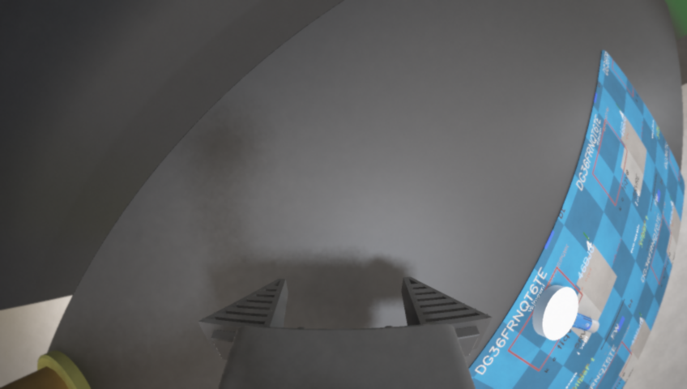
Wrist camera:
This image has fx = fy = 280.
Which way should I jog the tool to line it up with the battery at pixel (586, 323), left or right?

right

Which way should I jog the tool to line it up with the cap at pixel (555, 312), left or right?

right

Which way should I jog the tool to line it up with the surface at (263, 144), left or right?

left

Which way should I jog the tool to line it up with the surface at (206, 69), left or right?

left

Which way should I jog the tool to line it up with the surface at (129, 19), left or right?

left

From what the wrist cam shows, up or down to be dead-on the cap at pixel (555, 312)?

down

